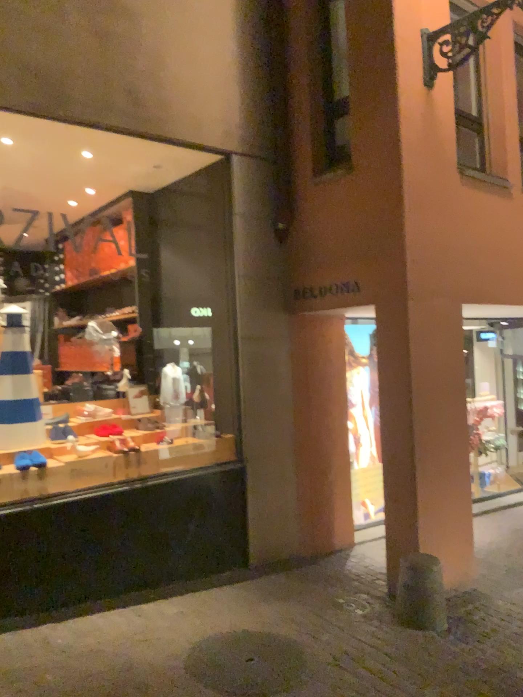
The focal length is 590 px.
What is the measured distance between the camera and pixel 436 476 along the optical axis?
14.2 feet

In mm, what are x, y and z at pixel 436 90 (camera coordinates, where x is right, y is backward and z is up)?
(1343, -4488, 1922)

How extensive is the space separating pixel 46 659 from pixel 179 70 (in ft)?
13.1

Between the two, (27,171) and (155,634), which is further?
(27,171)

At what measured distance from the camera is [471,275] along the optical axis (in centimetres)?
450

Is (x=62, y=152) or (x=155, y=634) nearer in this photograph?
(x=155, y=634)

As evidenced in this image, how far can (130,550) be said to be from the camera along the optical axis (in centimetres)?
414

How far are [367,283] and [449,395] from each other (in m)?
1.03

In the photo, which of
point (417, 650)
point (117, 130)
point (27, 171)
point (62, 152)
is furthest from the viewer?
point (27, 171)

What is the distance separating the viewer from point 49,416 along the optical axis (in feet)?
14.6

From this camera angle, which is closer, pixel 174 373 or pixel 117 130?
pixel 117 130

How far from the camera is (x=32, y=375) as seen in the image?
450cm

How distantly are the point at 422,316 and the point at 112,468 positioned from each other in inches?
98.3

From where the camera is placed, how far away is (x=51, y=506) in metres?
3.81

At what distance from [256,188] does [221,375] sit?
161 centimetres

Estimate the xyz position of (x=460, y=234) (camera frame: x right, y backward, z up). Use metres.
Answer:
(1.54, -4.52, 0.82)

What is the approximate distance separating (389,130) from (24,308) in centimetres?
292

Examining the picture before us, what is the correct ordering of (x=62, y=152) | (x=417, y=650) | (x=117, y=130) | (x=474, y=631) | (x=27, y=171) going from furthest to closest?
(x=27, y=171) → (x=62, y=152) → (x=117, y=130) → (x=474, y=631) → (x=417, y=650)

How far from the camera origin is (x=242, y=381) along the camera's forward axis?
4828mm

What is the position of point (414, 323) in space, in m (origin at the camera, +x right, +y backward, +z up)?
(1.13, -4.31, 0.12)

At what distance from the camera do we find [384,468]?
4.24 m

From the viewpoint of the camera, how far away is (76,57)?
12.9ft

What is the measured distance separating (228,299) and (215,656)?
257 centimetres
